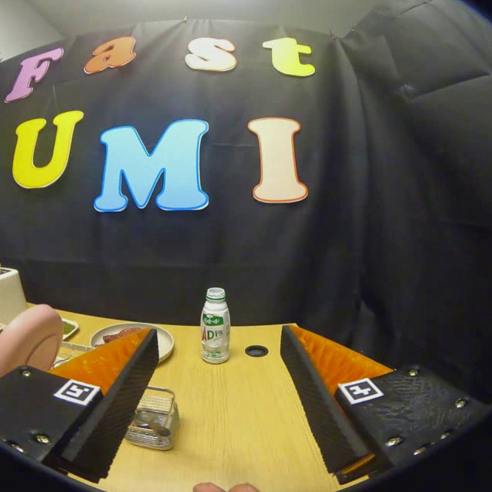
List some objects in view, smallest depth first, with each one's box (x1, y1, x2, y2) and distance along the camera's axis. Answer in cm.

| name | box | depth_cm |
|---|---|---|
| white bottle | [200, 288, 231, 364] | 45.8 |
| yellow letter U | [12, 110, 83, 188] | 66.3 |
| blue letter M | [94, 120, 209, 212] | 68.7 |

